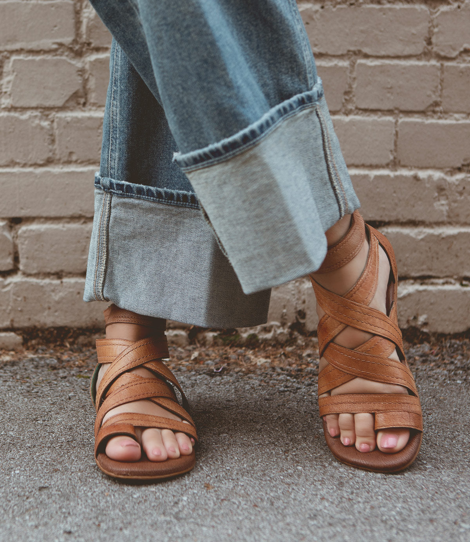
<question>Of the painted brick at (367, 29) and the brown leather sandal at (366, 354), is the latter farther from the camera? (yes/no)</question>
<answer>no</answer>
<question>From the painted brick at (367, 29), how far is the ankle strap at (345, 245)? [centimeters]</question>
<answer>41.3 cm</answer>
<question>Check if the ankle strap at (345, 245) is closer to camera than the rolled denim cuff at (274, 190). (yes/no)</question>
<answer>no</answer>
